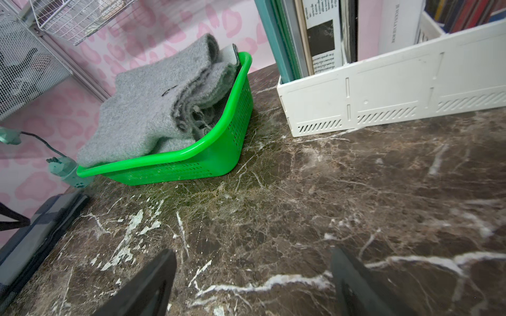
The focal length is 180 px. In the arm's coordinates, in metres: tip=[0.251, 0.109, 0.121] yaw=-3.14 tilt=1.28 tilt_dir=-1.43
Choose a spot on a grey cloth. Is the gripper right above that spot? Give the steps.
Grey cloth: at (148, 122)
Where the gripper would land: (301, 299)
Error right in the image ≈ -0.130 m
Error up in the image ≈ 0.155 m
Image right, in the arm's axes = (cos(yaw), sin(yaw)) = (cos(-3.14), sin(-3.14)) = (-1.000, -0.002)
Image up, in the arm's axes = (-sin(yaw), cos(yaw)) = (0.002, -1.000)
Move = error right × image right + error up × image up = -0.130 × (-1.000, -0.002) + 0.155 × (0.002, -1.000) = (0.130, -0.155) m
Goal = tip + move = (0.251, 0.109) + (0.130, -0.155) = (0.381, -0.046) m
Distance to move = √(0.130² + (-0.155)²) = 0.202 m
Lined up (within 0.02 m)? 0.202 ≥ 0.02, so no
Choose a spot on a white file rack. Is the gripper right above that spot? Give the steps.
White file rack: at (443, 76)
Where the gripper would land: (301, 299)
Error right in the image ≈ 0.192 m
Error up in the image ≈ 0.156 m
Image right, in the arm's axes = (cos(yaw), sin(yaw)) = (cos(-3.14), sin(-3.14)) = (-1.000, -0.002)
Image up, in the arm's axes = (-sin(yaw), cos(yaw)) = (0.002, -1.000)
Move = error right × image right + error up × image up = 0.192 × (-1.000, -0.002) + 0.156 × (0.002, -1.000) = (-0.192, -0.156) m
Goal = tip + move = (0.251, 0.109) + (-0.192, -0.156) = (0.059, -0.047) m
Distance to move = √((-0.192)² + (-0.156)²) = 0.247 m
Lined up (within 0.02 m)? 0.247 ≥ 0.02, so no
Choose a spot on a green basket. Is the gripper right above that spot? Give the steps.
Green basket: at (209, 158)
Where the gripper would land: (301, 299)
Error right in the image ≈ -0.090 m
Error up in the image ≈ 0.151 m
Image right, in the arm's axes = (cos(yaw), sin(yaw)) = (cos(-3.14), sin(-3.14)) = (-1.000, -0.002)
Image up, in the arm's axes = (-sin(yaw), cos(yaw)) = (0.002, -1.000)
Move = error right × image right + error up × image up = -0.090 × (-1.000, -0.002) + 0.151 × (0.002, -1.000) = (0.090, -0.151) m
Goal = tip + move = (0.251, 0.109) + (0.090, -0.151) = (0.341, -0.042) m
Distance to move = √(0.090² + (-0.151)²) = 0.176 m
Lined up (within 0.02 m)? 0.176 ≥ 0.02, so no
